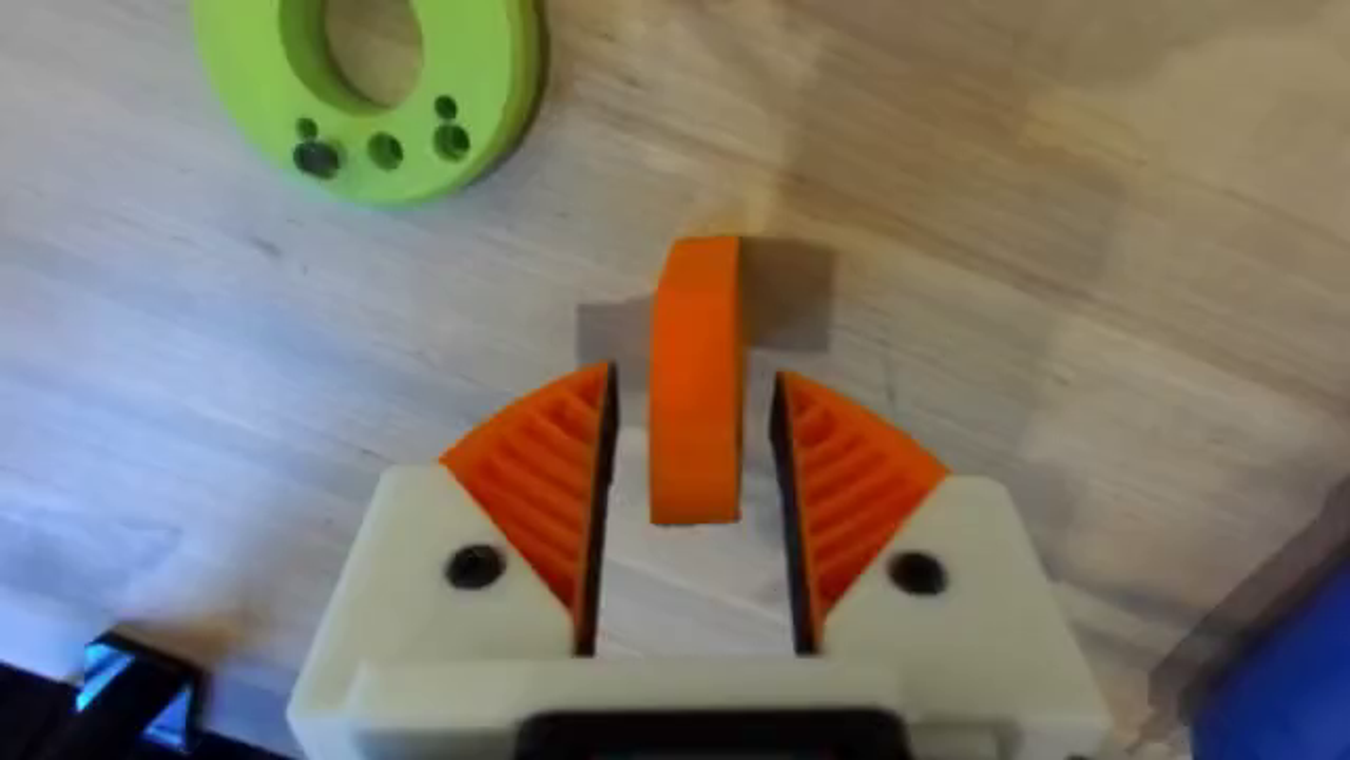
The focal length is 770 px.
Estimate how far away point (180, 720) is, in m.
0.327
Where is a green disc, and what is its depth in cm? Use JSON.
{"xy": [401, 155], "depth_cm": 21.7}
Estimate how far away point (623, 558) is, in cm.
28.2
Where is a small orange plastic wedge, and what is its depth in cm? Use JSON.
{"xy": [697, 313], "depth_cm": 18.6}
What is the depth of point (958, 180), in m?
0.217
